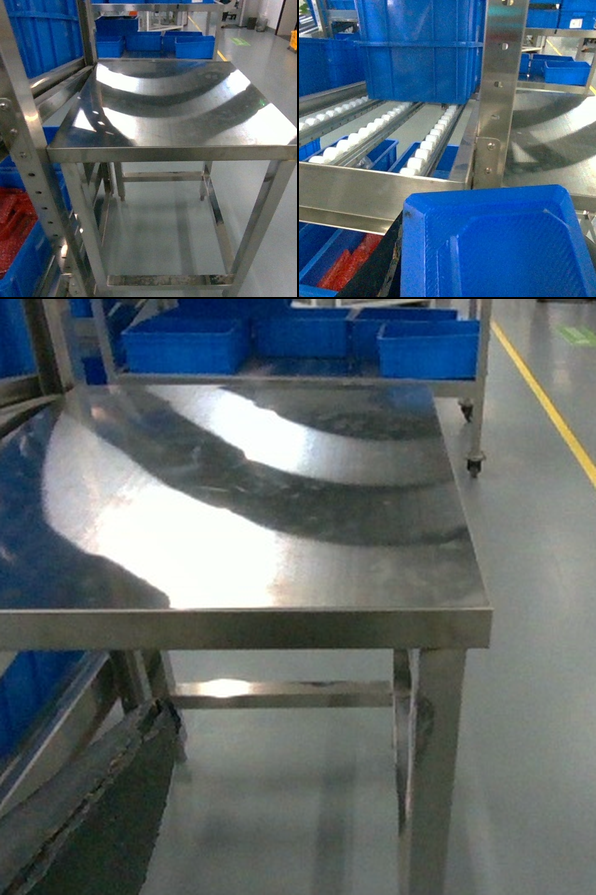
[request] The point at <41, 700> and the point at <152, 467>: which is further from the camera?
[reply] The point at <41, 700>.
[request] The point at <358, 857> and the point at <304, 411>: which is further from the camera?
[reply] The point at <358, 857>.
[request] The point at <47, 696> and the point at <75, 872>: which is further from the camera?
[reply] The point at <47, 696>.
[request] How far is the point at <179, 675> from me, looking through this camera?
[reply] ~1.71 m.
